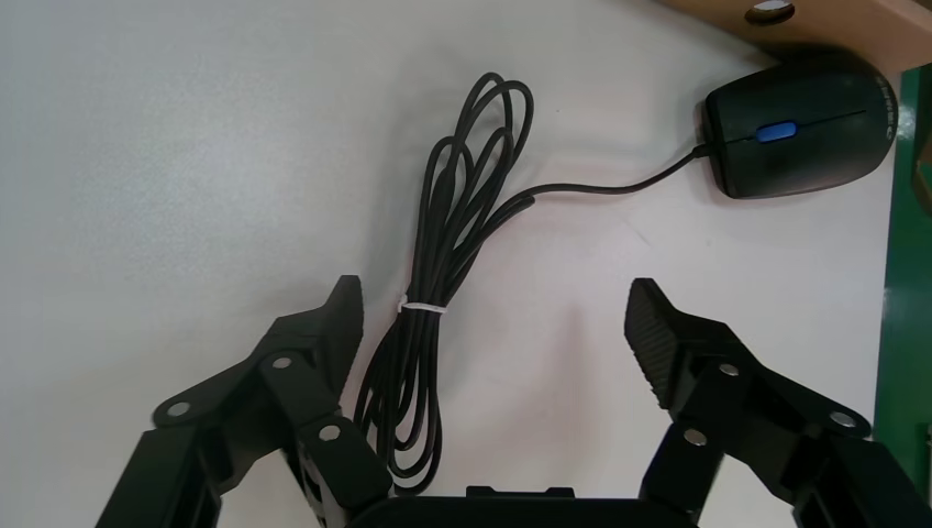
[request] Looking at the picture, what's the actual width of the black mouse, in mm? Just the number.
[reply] 56
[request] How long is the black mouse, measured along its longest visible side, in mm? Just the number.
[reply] 81
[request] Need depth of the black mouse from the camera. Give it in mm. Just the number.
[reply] 201
